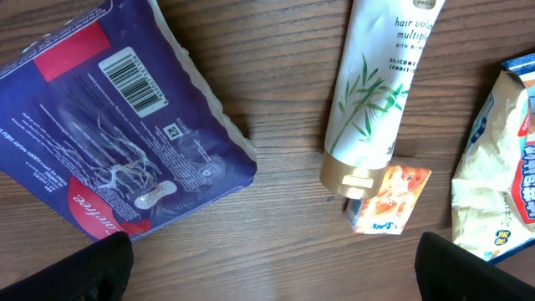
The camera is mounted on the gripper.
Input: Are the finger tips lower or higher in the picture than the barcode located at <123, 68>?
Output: lower
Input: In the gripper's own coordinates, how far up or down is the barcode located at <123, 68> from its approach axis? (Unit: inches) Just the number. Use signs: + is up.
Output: 2.0
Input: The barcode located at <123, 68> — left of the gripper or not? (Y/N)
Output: Y
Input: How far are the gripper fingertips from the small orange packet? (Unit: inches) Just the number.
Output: 7.2
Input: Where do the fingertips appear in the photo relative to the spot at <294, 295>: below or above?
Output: above
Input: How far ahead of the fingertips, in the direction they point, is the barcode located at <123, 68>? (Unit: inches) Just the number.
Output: 2.6
